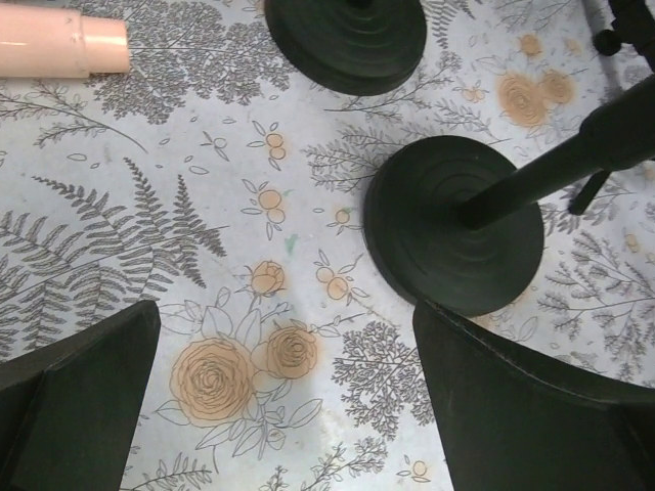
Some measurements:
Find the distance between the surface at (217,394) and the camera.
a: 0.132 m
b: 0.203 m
b
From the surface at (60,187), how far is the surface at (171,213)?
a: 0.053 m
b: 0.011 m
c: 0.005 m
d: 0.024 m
a
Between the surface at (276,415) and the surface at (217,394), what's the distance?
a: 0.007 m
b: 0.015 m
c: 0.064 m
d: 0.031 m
d
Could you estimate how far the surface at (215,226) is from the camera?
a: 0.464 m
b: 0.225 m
b
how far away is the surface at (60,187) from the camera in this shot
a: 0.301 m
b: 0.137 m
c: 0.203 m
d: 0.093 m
c
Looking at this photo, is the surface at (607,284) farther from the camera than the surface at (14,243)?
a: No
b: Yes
b
